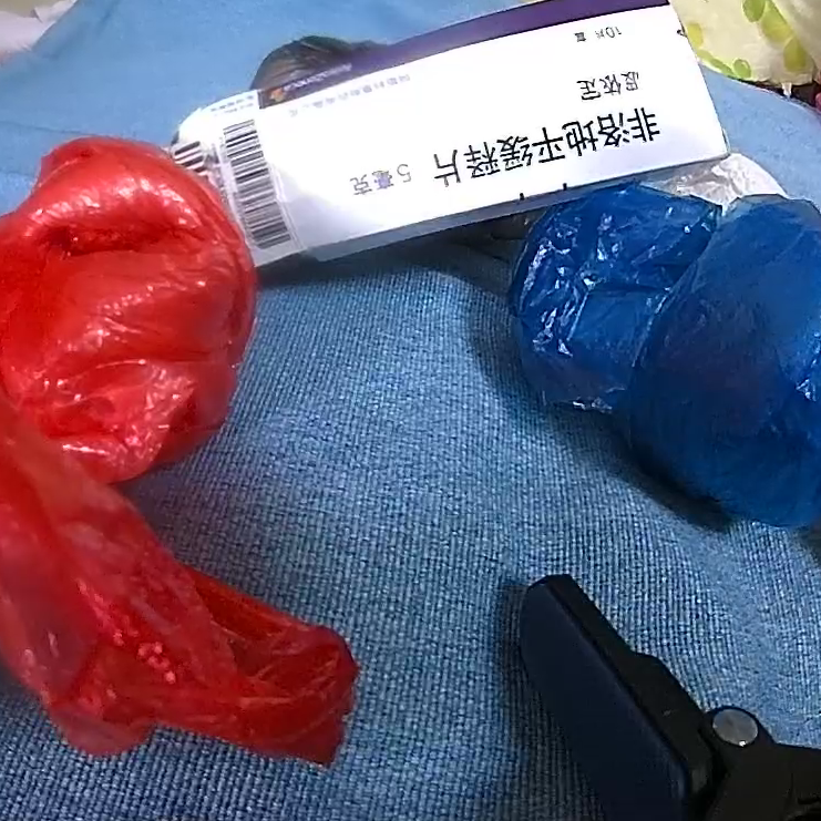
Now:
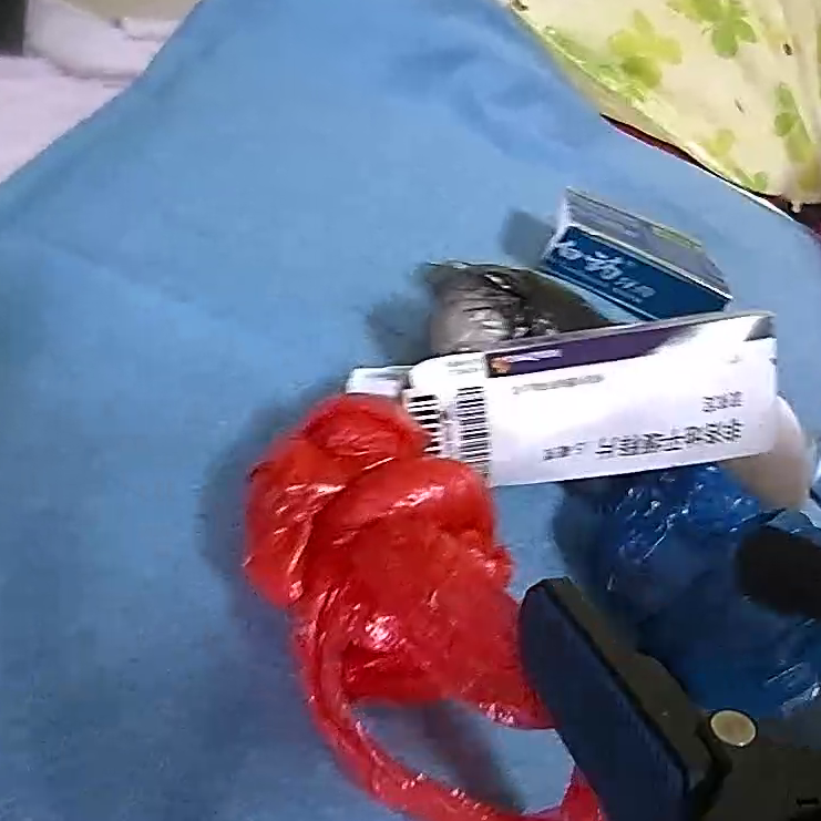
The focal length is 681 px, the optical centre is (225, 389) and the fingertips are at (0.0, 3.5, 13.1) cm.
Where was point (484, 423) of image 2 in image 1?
[260, 159]
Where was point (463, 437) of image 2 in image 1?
[238, 179]
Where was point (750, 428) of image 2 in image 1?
[669, 124]
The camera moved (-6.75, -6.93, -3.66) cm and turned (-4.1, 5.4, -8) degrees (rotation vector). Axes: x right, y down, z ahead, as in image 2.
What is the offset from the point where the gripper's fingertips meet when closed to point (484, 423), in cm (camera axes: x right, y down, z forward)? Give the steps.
Match in image 1: (260, 159)
Lens distortion: small
With the camera's turn undone = (260, 159) rotated by (4.1, -5.4, 8) degrees = (232, 107)
Shift in y = 107 - 423 = -316 px
Pixels from centre = 107 - 389 = -282 px
Depth = (focal length · move down - pixels from centre · move ahead) / shift = (681 · (-6.93) - (-282) · (-3.66)) / (-316) = (-4719.33 - 1032.12) / (-316) = -5751.45 / (-316) = 18.2 cm
Right of the camera ≈ 7.3 cm
Down from the camera ≈ 1.0 cm
From the fingertips = (right, down, depth) - fingertips = (7.3, 1.0, 18.2) - (0.0, 3.5, 13.1) = (7.3, -2.5, 5.1) cm
Is that point where the fingertips would close? no
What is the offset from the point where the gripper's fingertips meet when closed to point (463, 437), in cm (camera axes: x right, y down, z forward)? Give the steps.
Match in image 1: (238, 179)
Lens distortion: small
With the camera's turn undone = (238, 179) rotated by (4.1, -5.4, 8) degrees = (207, 124)
Shift in y = 124 - 437 = -313 px
Pixels from centre = 124 - 389 = -265 px
Depth = (focal length · move down - pixels from centre · move ahead) / shift = (681 · (-6.93) - (-265) · (-3.66)) / (-313) = (-4719.33 - 969.9) / (-313) = -5689.23 / (-313) = 18.2 cm
Right of the camera ≈ 6.7 cm
Down from the camera ≈ 1.3 cm
From the fingertips = (right, down, depth) - fingertips = (6.7, 1.3, 18.2) - (0.0, 3.5, 13.1) = (6.7, -2.2, 5.1) cm
Is that point where the fingertips would close? no
